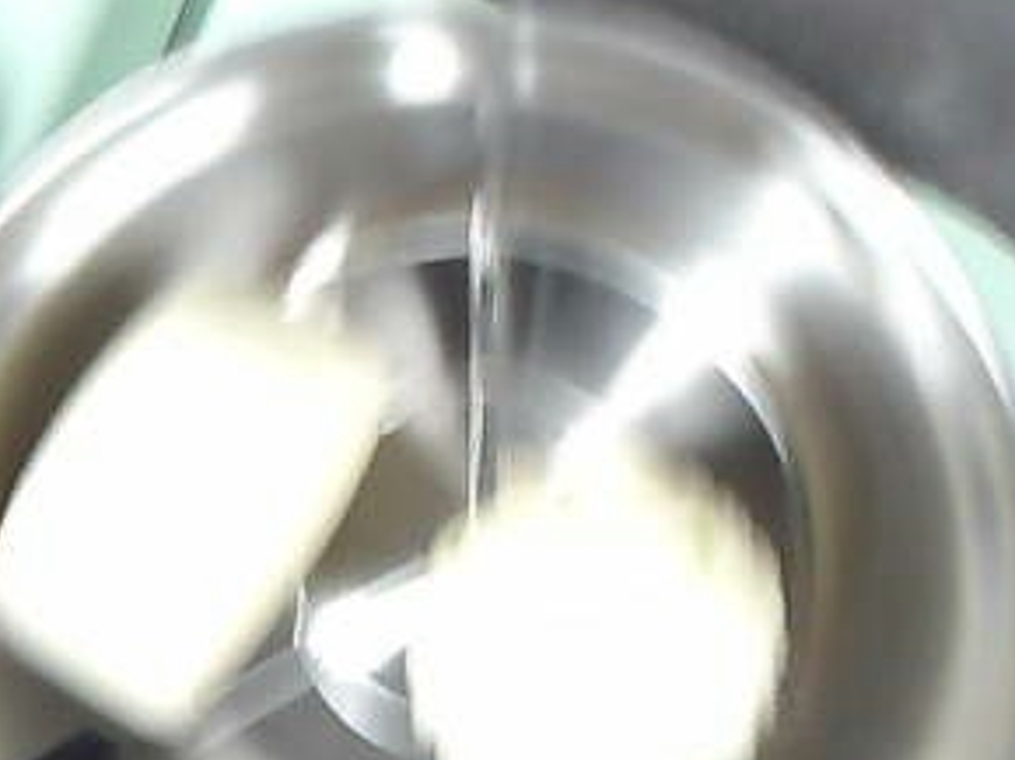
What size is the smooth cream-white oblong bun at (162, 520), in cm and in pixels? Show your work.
Actual size ≈ 6.3 cm
Endpoints: (59, 680), (293, 319)
Size in the image = √((293 − 59)² + (680 − 319)²) = 430 px
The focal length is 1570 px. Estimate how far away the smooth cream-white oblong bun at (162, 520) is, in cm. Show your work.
Depth = focal length × actual size ÷ size in the image = 1570 × 6.3 ÷ 430 = 23.0 cm
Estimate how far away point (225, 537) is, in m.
0.221
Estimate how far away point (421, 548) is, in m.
0.244
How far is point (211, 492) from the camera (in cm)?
21.8
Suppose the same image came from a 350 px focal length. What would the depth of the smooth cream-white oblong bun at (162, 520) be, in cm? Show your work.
Depth = focal length × actual size ÷ size in the image = 350 × 6.3 ÷ 430 = 5.1 cm
